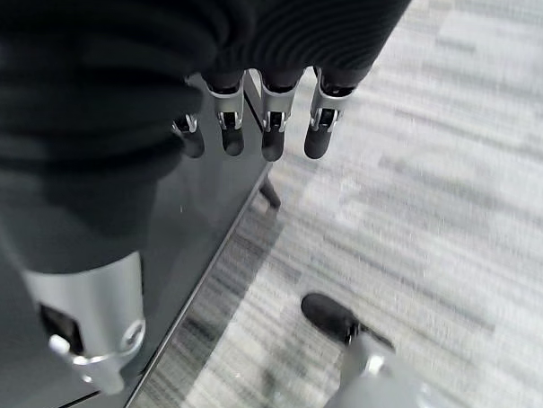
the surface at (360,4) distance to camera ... 69 mm
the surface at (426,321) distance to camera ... 529 mm
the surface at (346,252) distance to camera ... 597 mm
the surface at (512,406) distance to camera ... 464 mm
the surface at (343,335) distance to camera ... 529 mm
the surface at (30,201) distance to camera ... 50 mm
